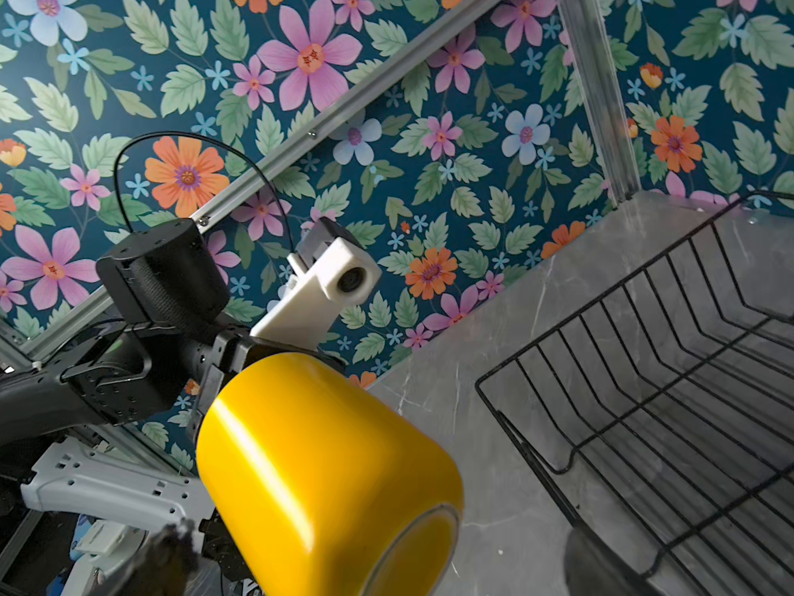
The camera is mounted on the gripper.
the glossy yellow mug along-axis distance ahead of gripper: 3.0 centimeters.
left or right from the fingertips to the glossy yellow mug: Left.
